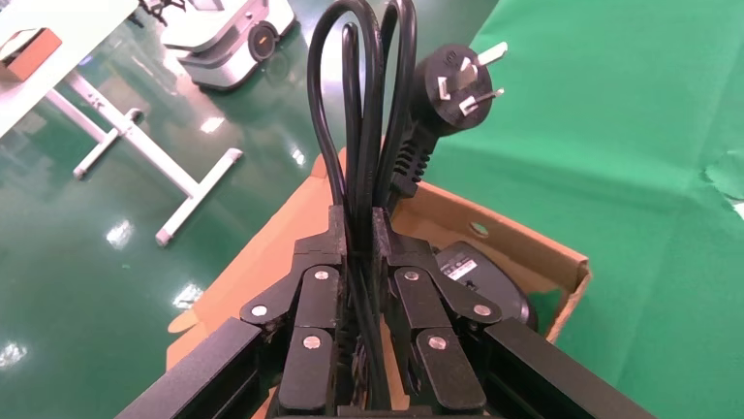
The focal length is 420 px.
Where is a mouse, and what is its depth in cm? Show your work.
Position in the image: (489, 282)
Edge pixels: (445, 249), (531, 314)
Apparent span = sqrt((531 - 445)**2 + (314 - 249)**2) = 108 px
Actual span ~ 7.7 cm
Depth = focal length * actual span / apparent span = 420 * 7.7 / 108 = 29.9 cm
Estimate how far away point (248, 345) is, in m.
0.099
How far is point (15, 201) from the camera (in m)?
2.215
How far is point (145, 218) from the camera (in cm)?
175.3
